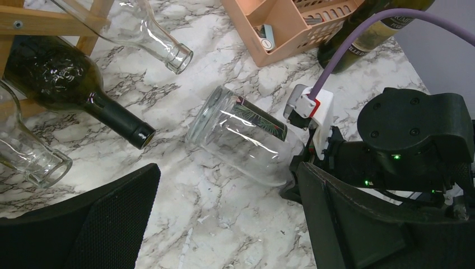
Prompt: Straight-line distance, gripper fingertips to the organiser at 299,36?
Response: The fingertips are 0.336 metres from the organiser at 299,36.

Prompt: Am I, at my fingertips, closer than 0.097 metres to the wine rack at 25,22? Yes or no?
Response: No

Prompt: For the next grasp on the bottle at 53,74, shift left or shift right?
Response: Left for the bottle at 53,74.

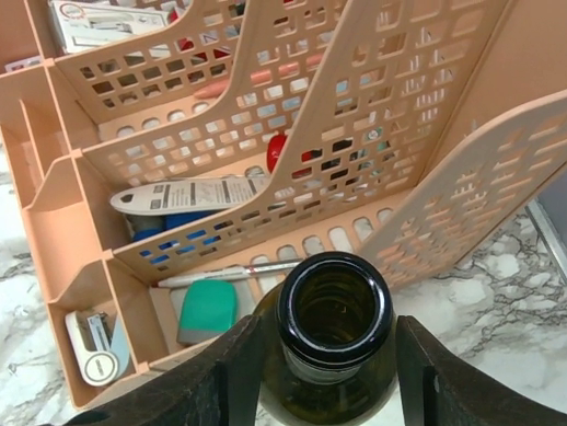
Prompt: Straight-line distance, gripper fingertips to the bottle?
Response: The fingertips are 0.018 metres from the bottle.

